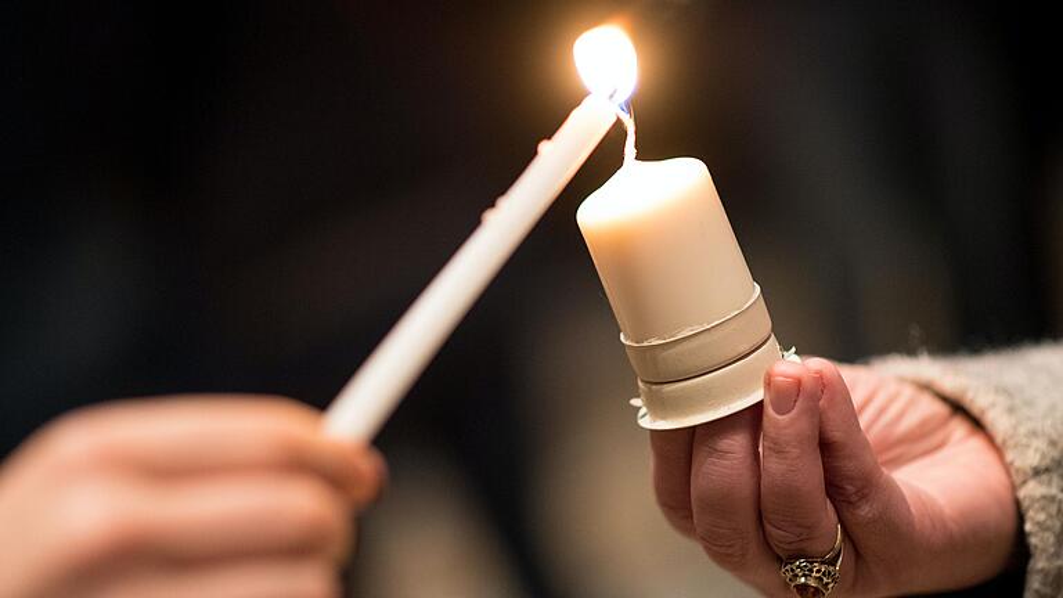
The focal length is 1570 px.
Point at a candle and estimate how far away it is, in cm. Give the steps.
Location: (486, 242)
Edge pixels: (345, 438), (631, 47)
Size in pixels = √((631 - 345)² + (438 - 47)²) = 484 px
Physical size ≈ 11.5 cm
Depth = focal length · physical size / size in pixels = 1570 · 11.5 / 484 = 37.3 cm
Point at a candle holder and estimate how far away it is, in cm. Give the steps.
Location: (705, 368)
Edge pixels: (633, 404), (771, 332)
Size in pixels = √((771 - 633)² + (404 - 332)²) = 156 px
Physical size ≈ 4.4 cm
Depth = focal length · physical size / size in pixels = 1570 · 4.4 / 156 = 44.3 cm
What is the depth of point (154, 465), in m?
0.31
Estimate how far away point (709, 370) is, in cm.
44.1
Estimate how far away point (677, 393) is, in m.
0.45
